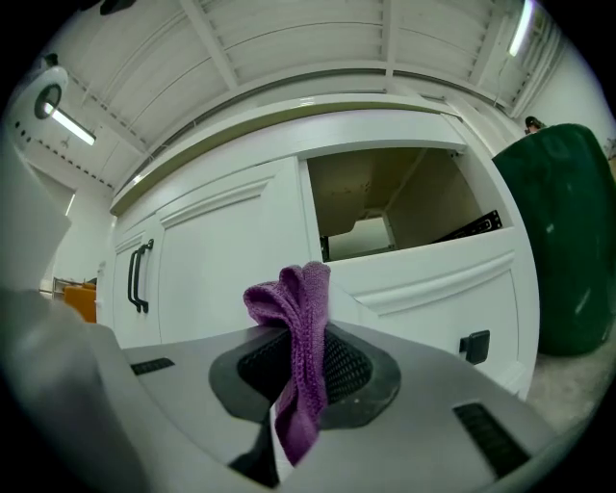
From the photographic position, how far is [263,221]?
15.4 cm

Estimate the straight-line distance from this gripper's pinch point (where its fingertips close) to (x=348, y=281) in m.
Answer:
0.05

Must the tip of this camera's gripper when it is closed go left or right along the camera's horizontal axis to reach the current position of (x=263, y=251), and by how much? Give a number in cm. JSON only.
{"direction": "left", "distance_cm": 3.8}

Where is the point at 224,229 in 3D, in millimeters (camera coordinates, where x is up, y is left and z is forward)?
(22, 100, 161)

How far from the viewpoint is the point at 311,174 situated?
0.23m

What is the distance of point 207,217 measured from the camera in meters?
0.17

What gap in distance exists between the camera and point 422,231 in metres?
0.35

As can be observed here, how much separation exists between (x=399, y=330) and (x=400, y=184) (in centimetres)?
45.0

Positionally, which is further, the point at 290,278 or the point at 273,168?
the point at 273,168

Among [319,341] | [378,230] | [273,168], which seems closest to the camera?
[319,341]

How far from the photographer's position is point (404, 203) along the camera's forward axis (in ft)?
1.35

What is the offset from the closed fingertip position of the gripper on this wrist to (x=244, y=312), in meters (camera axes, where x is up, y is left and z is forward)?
(-0.011, 0.055, 0.024)

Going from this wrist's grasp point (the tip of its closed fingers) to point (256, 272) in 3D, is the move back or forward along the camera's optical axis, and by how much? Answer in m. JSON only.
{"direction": "forward", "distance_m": 0.033}

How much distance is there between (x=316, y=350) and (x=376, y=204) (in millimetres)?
558

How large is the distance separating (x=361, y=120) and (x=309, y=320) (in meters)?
0.27

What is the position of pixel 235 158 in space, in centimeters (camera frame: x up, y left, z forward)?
(13.8, 11.2, 19.1)

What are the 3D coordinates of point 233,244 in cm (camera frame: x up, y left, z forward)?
(0.4, 8.4, 15.3)

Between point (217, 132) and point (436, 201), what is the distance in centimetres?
47.3

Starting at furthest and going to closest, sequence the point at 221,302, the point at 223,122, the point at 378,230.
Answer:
the point at 378,230
the point at 223,122
the point at 221,302

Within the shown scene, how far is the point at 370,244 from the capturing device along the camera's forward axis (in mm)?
593

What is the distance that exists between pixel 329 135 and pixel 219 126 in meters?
0.20

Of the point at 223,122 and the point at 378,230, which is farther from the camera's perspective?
the point at 378,230

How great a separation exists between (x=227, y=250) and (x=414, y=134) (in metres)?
0.30

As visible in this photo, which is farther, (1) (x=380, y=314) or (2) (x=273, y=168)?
(2) (x=273, y=168)

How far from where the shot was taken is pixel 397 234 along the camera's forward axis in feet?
1.63

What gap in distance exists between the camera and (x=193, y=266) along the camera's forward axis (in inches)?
6.12

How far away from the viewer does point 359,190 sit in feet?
0.90
